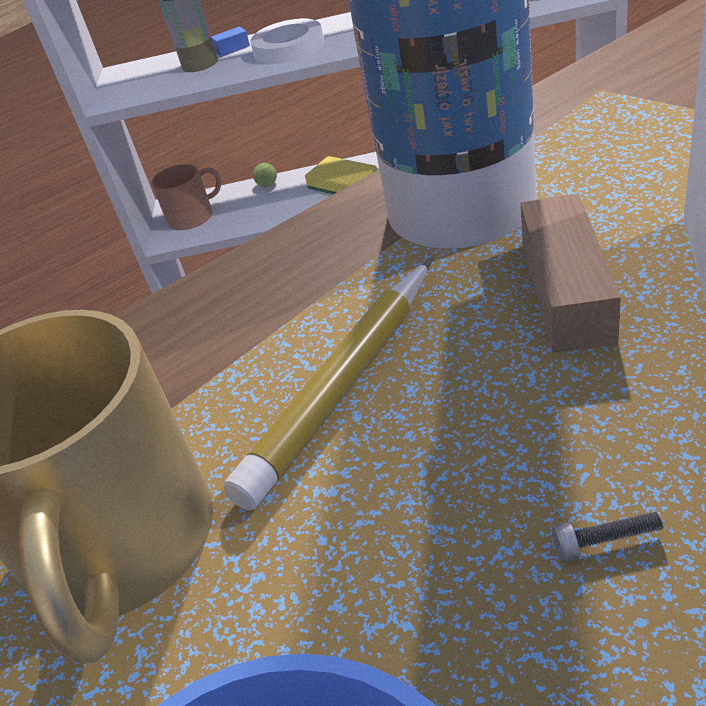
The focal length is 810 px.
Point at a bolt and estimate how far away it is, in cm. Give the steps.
Pixel: (601, 533)
Endpoints: (555, 544), (661, 519)
Span in the image = sqrt((661 - 555)^2 + (544 - 519)^2) = 109 px
Real span ≈ 3.4 cm
Depth = focal length * real span / span in the image = 810 * 3.4 / 109 = 25.3 cm
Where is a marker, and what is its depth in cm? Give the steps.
Pixel: (321, 394)
Endpoints: (319, 368), (346, 391)
Span in the image = sqrt((346 - 319)^2 + (391 - 368)^2) = 35 px
Real span ≈ 1.4 cm
Depth = focal length * real span / span in the image = 810 * 1.4 / 35 = 32.4 cm
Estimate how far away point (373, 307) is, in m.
0.34
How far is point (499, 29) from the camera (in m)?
0.32
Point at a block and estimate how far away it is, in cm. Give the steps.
Pixel: (570, 274)
Endpoints: (533, 283), (605, 263)
Span in the image = sqrt((605 - 533)^2 + (283 - 263)^2) = 75 px
Real span ≈ 3.2 cm
Depth = focal length * real span / span in the image = 810 * 3.2 / 75 = 34.6 cm
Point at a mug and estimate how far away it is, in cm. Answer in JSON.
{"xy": [92, 478], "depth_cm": 23.1}
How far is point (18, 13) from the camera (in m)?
3.56
